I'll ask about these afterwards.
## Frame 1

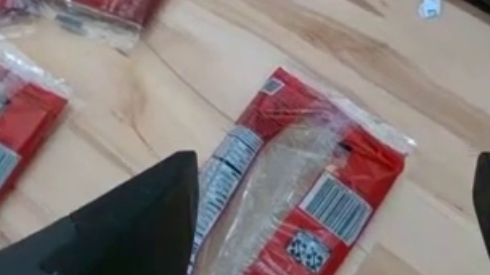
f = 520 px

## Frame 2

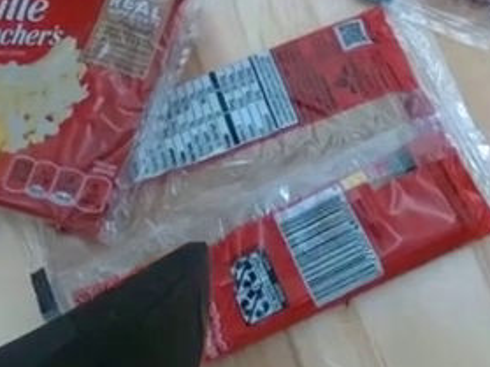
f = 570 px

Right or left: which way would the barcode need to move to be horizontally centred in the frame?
left
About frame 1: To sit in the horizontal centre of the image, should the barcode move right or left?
left
